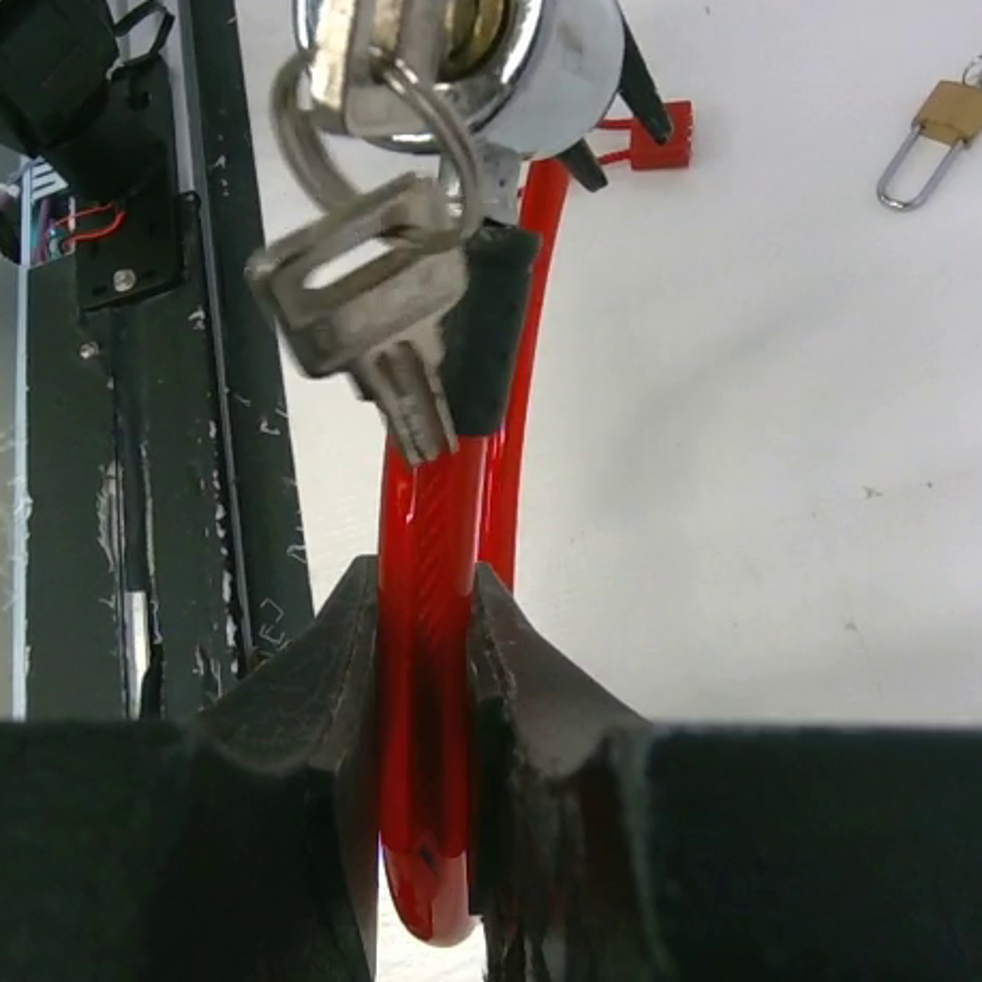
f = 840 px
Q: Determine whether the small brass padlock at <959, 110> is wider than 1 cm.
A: yes
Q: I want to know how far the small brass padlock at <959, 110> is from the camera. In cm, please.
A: 41.1 cm
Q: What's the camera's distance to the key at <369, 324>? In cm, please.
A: 8.7 cm
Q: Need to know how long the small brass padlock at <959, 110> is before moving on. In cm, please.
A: 7.3 cm
